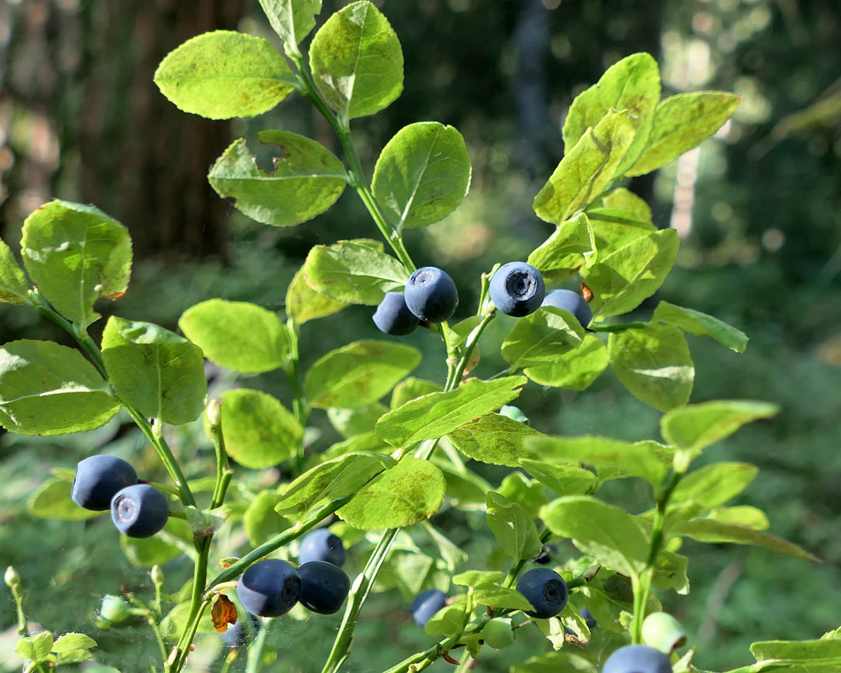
Measure the width of the shaded leaf @ (281,184) from the image.
0.014m
Along whichever side is longest, how long is the shaded leaf @ (281,184)?
A) 0.021m
B) 0.042m
A
Give me a length estimate for the oval leaf @ (446,410).
A) 0.019m
B) 0.032m
A
The thin green stem @ (276,543) to the ripe blueberry @ (269,588), how far?
0.009m
What distance separates the oval leaf @ (446,410) from the camera?
A) 0.071m
B) 0.128m
B
